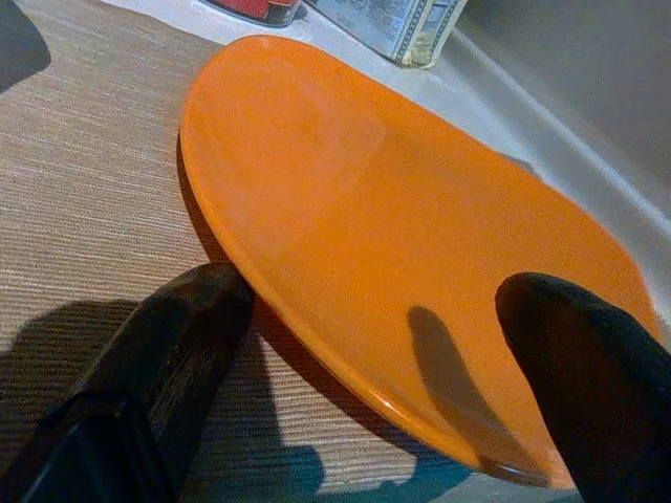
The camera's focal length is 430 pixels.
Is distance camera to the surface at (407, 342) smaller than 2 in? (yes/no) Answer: no
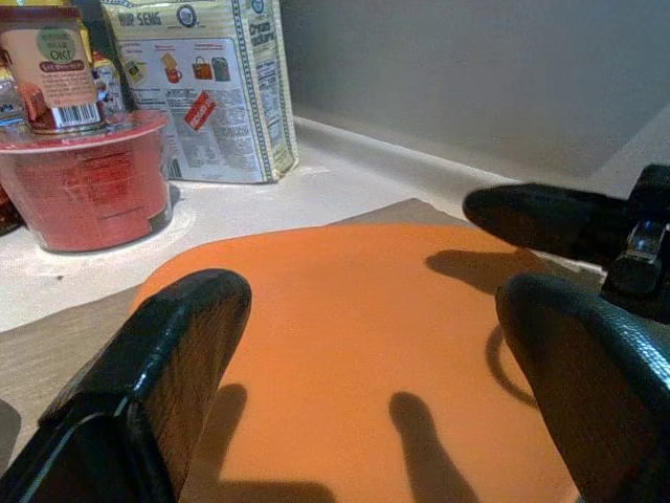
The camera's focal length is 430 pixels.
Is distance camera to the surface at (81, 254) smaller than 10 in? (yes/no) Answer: no
